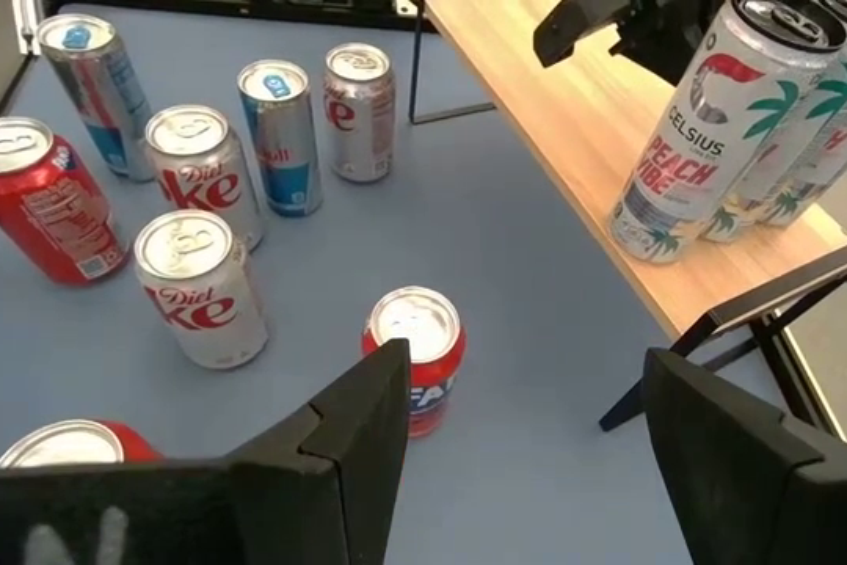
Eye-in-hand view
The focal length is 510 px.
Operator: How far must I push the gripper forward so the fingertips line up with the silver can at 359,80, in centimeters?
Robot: 38.3 cm.
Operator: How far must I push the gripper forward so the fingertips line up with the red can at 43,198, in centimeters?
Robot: 24.2 cm.
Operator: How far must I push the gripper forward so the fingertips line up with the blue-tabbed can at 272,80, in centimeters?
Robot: 33.8 cm.
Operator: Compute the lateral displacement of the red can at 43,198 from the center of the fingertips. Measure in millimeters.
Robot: Close to 312 mm to the left.
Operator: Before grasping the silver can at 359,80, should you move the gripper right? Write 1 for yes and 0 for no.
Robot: 0
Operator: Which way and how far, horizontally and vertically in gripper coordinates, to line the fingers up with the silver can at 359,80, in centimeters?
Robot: You'd move 12.4 cm to the left and 6.8 cm up.
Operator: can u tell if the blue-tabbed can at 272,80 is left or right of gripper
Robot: That's left.
